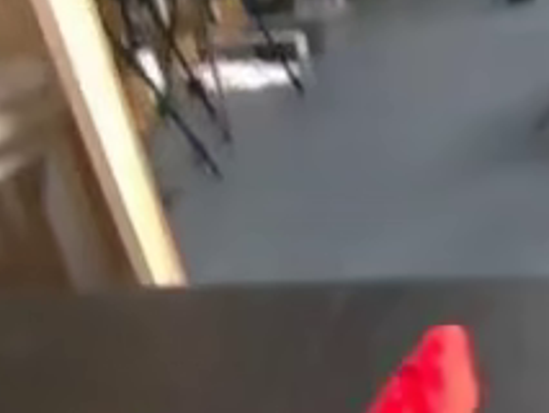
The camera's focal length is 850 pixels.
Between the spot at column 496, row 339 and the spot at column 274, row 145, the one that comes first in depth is the spot at column 496, row 339.
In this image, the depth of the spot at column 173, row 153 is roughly 3.77 metres.
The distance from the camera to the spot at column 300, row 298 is 0.43 metres.
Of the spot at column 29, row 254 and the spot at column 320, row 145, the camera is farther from the spot at column 320, row 145.
